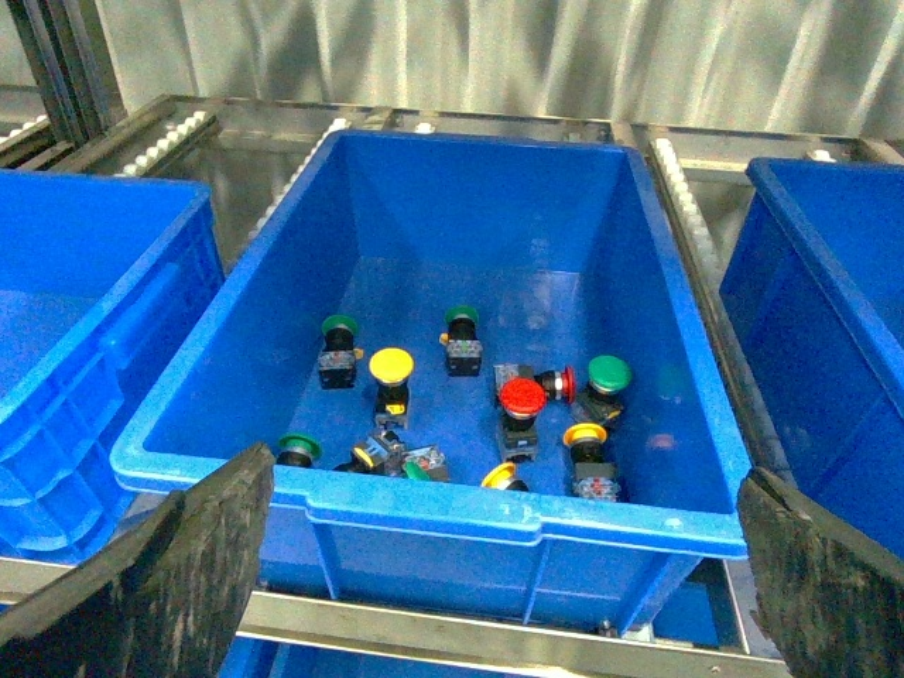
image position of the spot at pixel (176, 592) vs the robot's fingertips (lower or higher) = lower
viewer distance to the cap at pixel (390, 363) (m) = 0.53
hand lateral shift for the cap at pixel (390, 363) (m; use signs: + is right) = -0.07
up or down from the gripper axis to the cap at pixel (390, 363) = down
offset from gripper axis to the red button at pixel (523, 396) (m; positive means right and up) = [+0.05, -0.22]
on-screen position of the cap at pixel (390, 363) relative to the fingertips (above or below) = above
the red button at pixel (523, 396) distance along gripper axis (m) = 0.33
